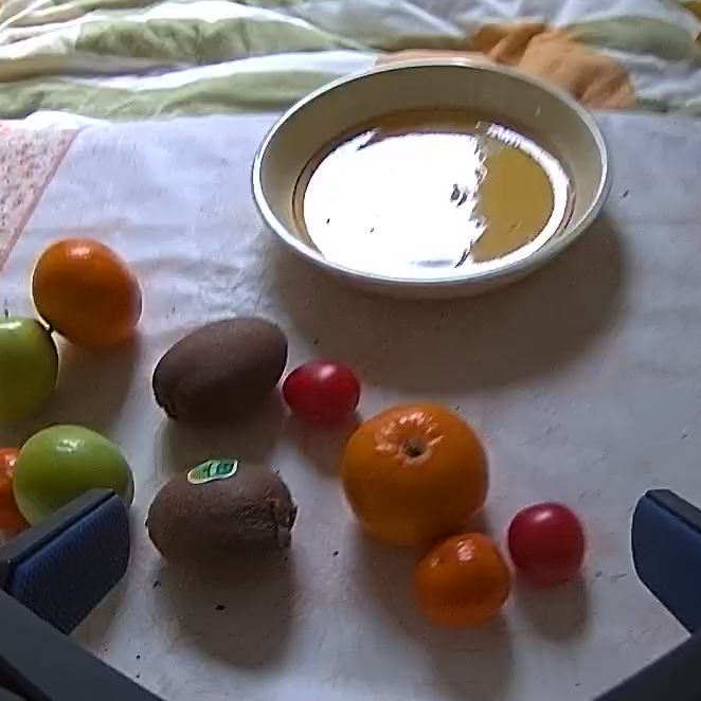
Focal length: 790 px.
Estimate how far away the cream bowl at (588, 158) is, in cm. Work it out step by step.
True size ≈ 19.7 cm
Edge pixels: (252, 178), (608, 178)
Size in pixels = 608 - 252 = 356 px
Distance from the camera = focal length · true size / size in pixels = 790 · 19.7 / 356 = 43.7 cm
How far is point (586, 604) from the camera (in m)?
0.295
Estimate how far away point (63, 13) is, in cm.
105.8
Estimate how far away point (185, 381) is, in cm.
34.8
